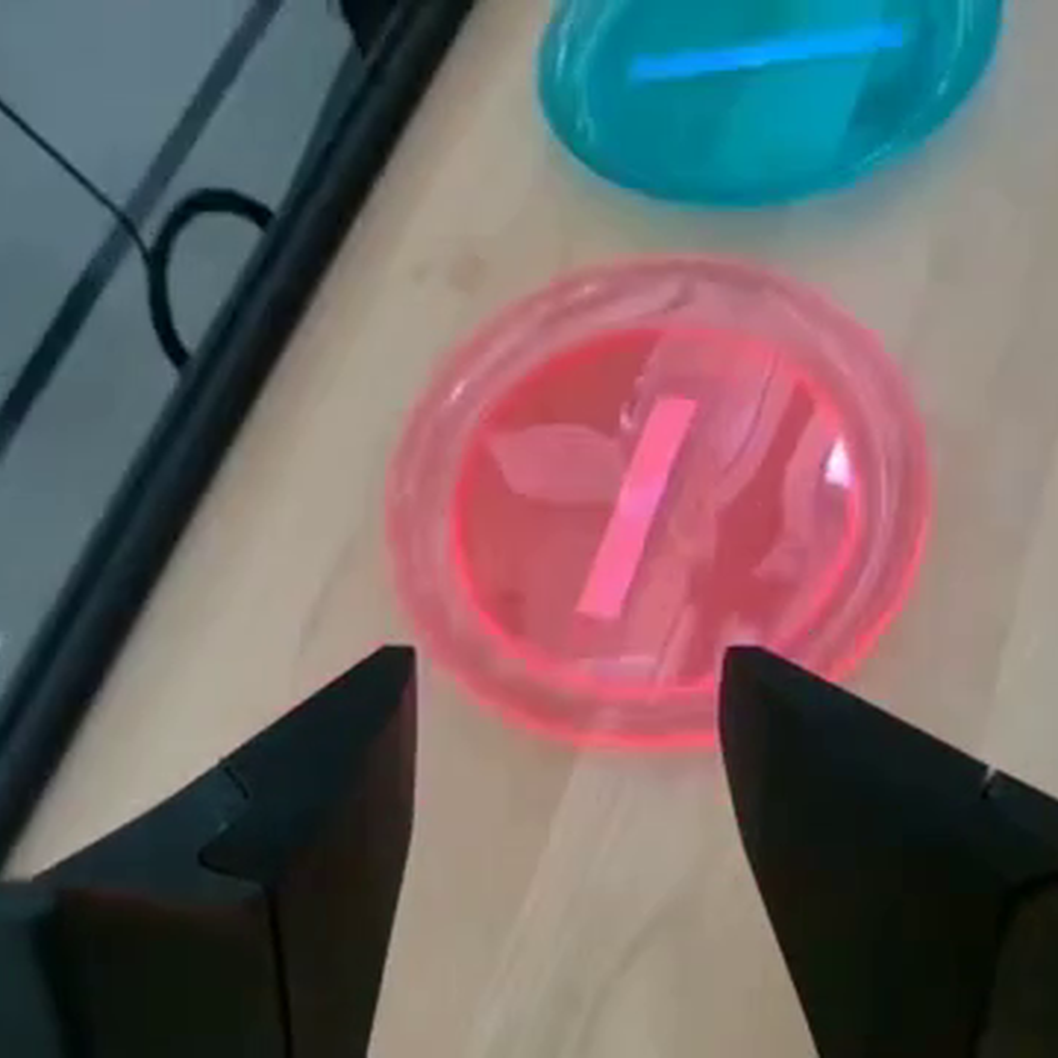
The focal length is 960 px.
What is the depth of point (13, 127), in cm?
193.5
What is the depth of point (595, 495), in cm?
28.5
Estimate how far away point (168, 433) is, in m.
0.322
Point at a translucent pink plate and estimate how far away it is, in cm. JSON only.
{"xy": [656, 504], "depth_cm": 27.8}
